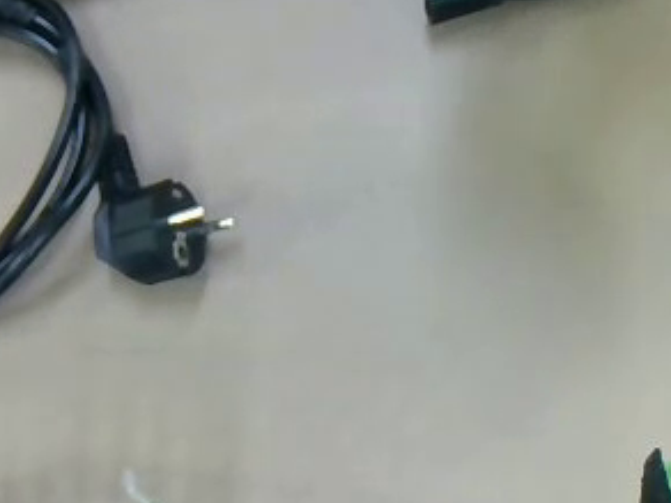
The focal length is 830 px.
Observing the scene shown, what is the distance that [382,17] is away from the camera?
1.102 ft

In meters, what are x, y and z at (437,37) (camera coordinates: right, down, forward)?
(0.041, -0.088, 0.332)

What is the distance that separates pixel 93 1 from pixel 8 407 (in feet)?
0.59

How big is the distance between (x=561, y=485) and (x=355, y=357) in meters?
0.10

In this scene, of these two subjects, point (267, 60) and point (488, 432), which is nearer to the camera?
point (488, 432)

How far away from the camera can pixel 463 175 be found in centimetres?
32.4

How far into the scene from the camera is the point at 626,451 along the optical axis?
30.4 centimetres

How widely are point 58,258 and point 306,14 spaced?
5.67 inches

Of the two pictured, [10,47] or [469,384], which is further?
[10,47]

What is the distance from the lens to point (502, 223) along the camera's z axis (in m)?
0.32

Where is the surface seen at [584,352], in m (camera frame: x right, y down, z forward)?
(0.096, 0.039, 0.310)

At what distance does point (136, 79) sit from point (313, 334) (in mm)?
132

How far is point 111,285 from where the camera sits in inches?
13.14

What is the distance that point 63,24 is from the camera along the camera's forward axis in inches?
13.20

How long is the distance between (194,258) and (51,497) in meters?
0.12

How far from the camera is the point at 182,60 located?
1.124 ft

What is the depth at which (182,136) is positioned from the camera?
33.8cm

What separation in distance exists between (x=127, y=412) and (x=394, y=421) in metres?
0.11

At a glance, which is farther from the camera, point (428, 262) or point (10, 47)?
point (10, 47)

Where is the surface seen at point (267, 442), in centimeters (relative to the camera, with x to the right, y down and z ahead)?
(-2.7, 7.4, 31.9)

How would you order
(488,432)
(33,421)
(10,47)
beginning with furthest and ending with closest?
(10,47), (33,421), (488,432)

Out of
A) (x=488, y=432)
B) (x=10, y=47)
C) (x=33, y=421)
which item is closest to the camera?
(x=488, y=432)

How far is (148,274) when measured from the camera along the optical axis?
309mm
